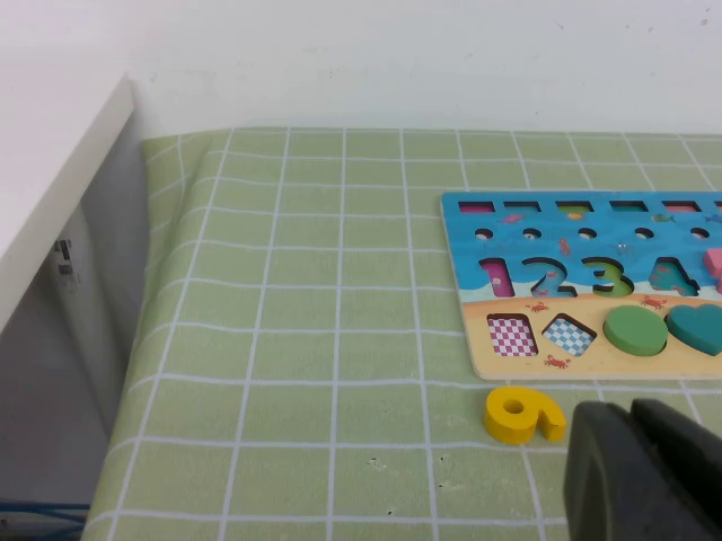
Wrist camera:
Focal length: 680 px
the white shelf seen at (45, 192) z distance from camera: 42 cm
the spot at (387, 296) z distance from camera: 42 cm
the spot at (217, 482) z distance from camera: 32 cm
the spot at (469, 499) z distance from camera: 32 cm
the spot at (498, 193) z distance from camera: 51 cm
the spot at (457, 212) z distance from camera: 49 cm
